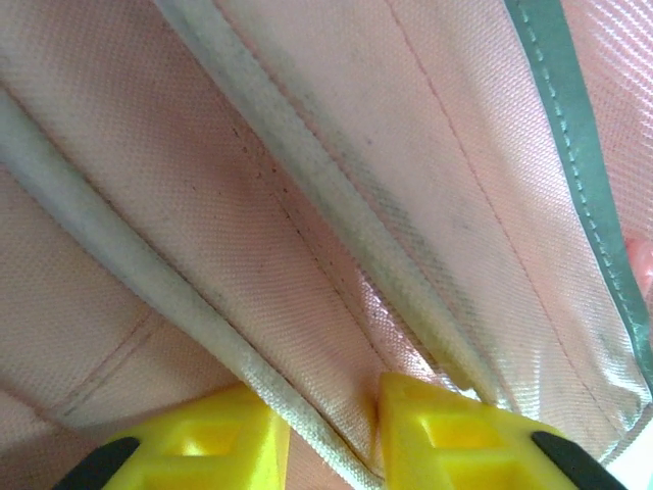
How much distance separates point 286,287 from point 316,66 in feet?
0.12

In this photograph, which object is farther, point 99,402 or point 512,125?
point 512,125

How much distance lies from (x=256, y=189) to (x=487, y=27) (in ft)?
0.18

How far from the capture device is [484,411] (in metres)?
0.07

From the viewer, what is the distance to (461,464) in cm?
5.8

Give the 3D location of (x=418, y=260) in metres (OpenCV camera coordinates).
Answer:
(0.019, 0.003, 0.082)

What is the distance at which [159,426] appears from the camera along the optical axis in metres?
0.07

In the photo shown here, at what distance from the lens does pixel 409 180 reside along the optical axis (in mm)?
78

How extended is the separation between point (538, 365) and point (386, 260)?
0.05m

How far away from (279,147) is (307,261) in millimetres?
22

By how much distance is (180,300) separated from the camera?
0.06 metres

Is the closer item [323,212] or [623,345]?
[323,212]

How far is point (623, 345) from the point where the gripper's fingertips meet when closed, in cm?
8.1

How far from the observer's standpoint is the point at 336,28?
0.07 meters

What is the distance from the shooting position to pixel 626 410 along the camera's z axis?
110 mm

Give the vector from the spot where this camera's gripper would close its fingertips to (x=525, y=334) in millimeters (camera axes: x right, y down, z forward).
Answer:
(46, -13, 1)

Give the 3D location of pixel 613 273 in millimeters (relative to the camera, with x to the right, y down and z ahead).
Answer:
(76, 8, 105)

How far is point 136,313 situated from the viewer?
2.54 inches

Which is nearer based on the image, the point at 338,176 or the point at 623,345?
the point at 338,176

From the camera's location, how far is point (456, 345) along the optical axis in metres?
0.09

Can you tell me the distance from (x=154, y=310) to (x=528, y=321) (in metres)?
0.08

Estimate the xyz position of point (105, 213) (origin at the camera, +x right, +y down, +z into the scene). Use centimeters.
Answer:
(-3.2, -0.4, 5.8)

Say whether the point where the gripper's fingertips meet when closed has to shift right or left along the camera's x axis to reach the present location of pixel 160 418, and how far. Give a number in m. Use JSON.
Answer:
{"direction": "left", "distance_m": 0.031}

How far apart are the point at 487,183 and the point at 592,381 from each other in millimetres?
65
